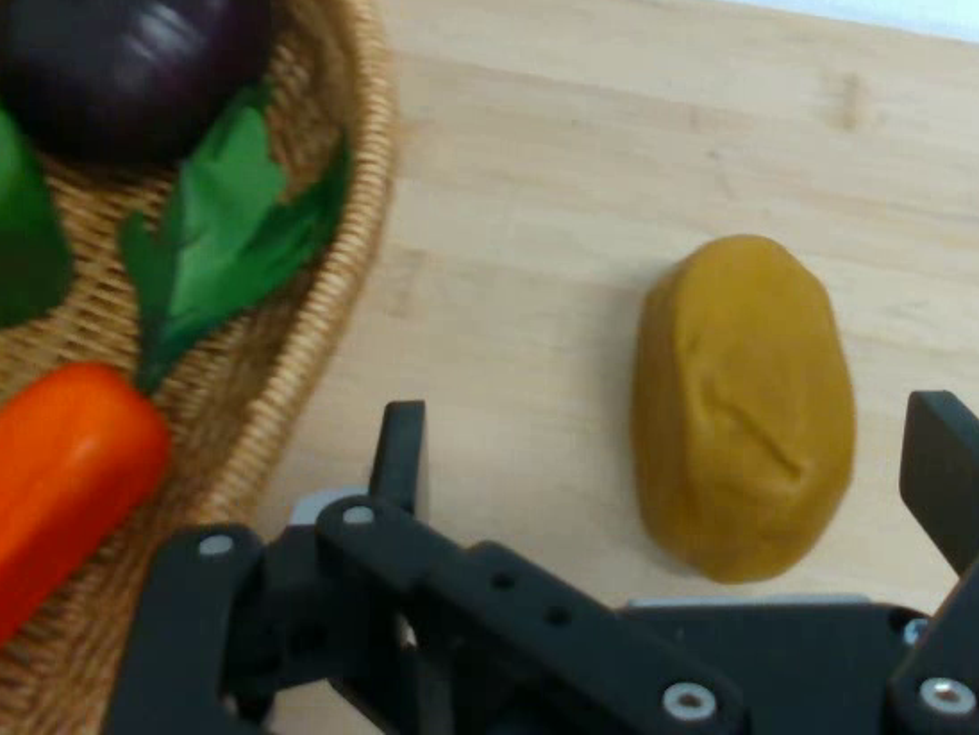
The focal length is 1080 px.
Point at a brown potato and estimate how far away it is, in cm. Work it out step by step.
Location: (744, 406)
Opposite edges: (743, 235), (743, 582)
Size in the image = 582 − 235 = 347 px
Physical size ≈ 9.6 cm
Distance from the camera = focal length × physical size / size in the image = 1080 × 9.6 / 347 = 29.9 cm
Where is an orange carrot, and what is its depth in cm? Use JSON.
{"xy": [27, 505], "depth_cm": 26.8}
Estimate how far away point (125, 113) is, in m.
0.305
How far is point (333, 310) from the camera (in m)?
0.260
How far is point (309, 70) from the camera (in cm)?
33.0
